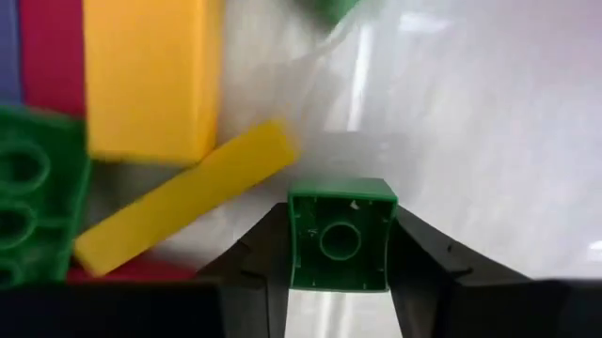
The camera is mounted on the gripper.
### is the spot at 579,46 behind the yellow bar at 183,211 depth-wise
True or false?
True.

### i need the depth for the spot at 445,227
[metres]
Approx. 0.13 metres.

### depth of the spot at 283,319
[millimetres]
Approx. 86 millimetres.

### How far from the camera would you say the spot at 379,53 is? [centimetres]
Approx. 12 centimetres.

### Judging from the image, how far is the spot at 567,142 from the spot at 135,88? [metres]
Approx. 0.17 metres.

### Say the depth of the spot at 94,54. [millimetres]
Approx. 80 millimetres.

